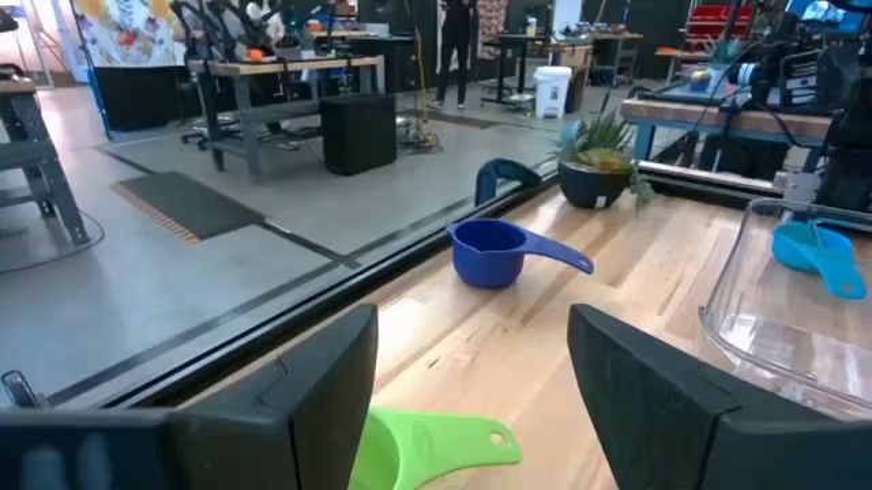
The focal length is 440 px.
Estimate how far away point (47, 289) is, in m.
2.064
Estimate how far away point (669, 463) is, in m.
0.068
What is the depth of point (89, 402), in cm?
28.8
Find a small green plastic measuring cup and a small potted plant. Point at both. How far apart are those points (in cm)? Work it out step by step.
Small green plastic measuring cup: at (418, 447), depth ≈ 21.3 cm
Small potted plant: at (597, 170), depth ≈ 59.7 cm
Offset in the image plane ≈ 30.2 cm
Depth offset = 59.7 - 21.3 = 38.4 cm
Total distance = √(offset in the image plane² + depth offset²) = √(30.2² + 38.4²) = 48.9 cm
